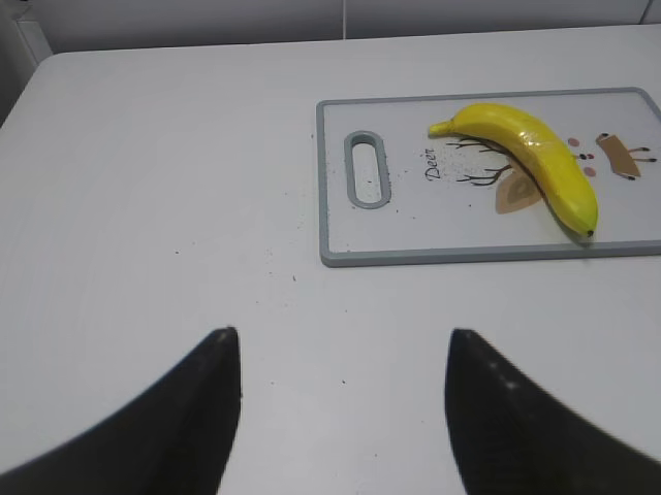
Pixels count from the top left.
the spot at pixel (407, 373) range from camera:
14.1 inches
the spot at pixel (466, 112) vs the spot at pixel (107, 470) farther:
the spot at pixel (466, 112)
the spot at pixel (494, 232) distance to camera:
17.1 inches
depth reading for the spot at pixel (494, 21):
27.0 inches
estimated depth of the spot at pixel (525, 141):
18.4 inches
the spot at pixel (619, 261) depth (from camera):
16.5 inches
